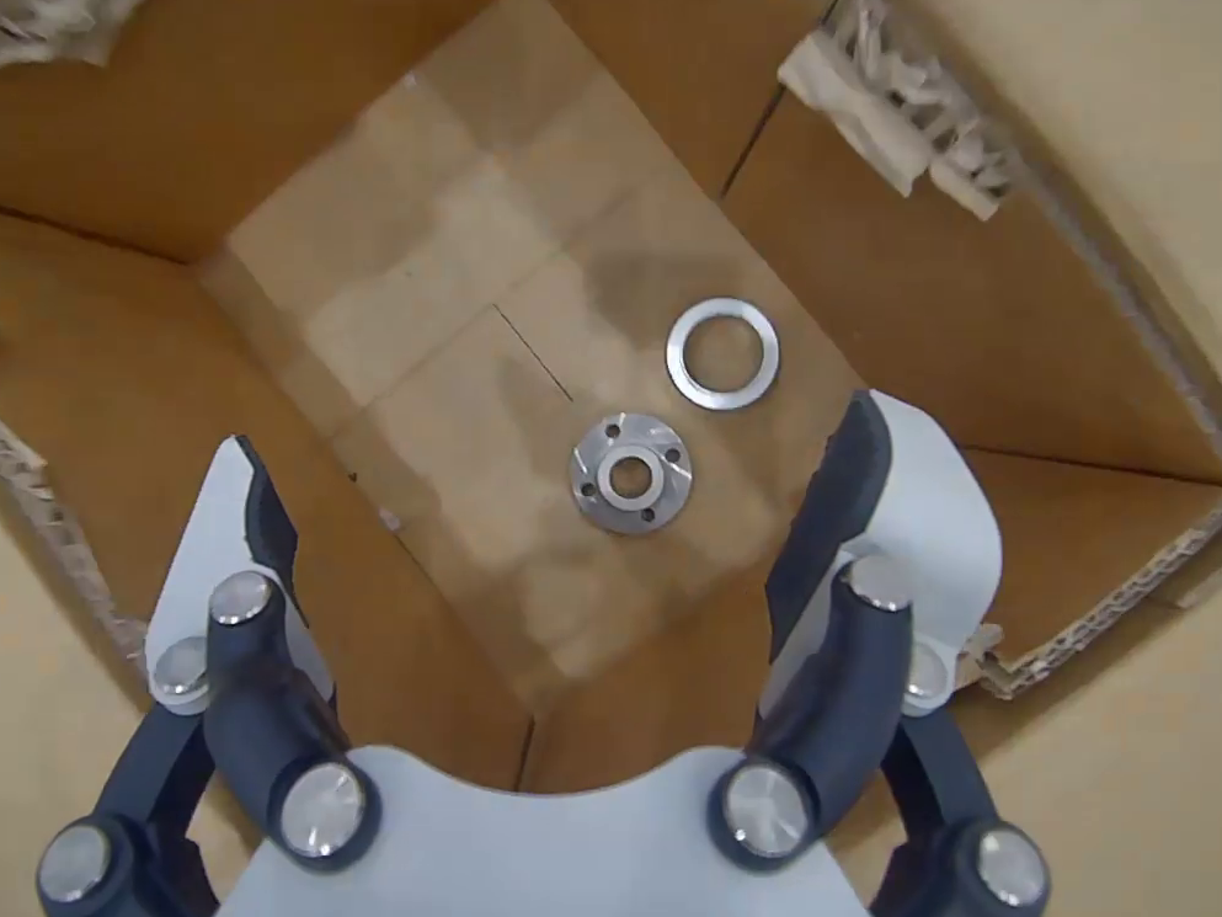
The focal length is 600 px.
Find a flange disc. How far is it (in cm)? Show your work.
Position in the image: (631, 472)
Edge pixels: (572, 461), (692, 487)
Size in the image = √((692 - 572)² + (487 - 461)²) = 123 px
True size ≈ 5.7 cm
Distance from the camera = focal length × true size / size in the image = 600 × 5.7 / 123 = 27.8 cm
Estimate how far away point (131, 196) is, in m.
0.23
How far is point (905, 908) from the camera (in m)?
0.06
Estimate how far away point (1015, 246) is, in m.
0.13
